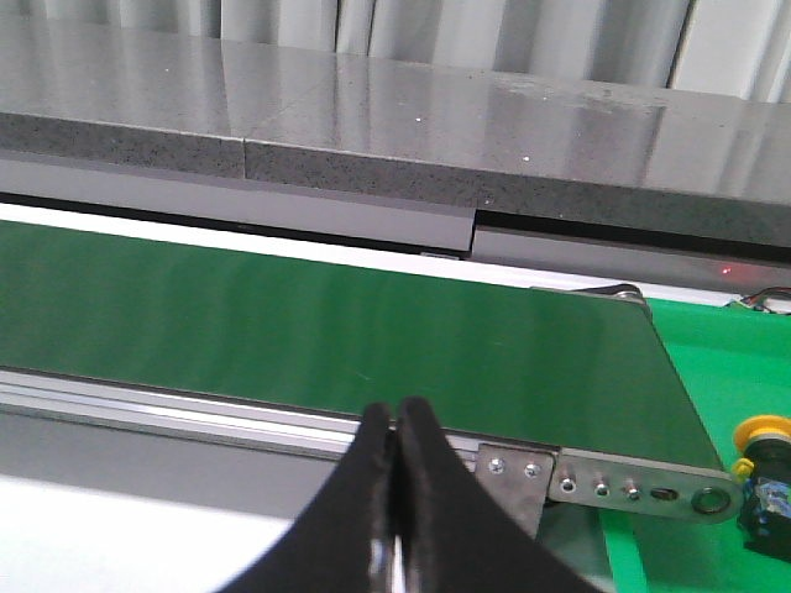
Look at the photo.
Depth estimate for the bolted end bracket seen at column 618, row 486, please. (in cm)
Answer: 27.0 centimeters
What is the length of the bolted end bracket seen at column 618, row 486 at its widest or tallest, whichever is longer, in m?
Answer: 0.081 meters
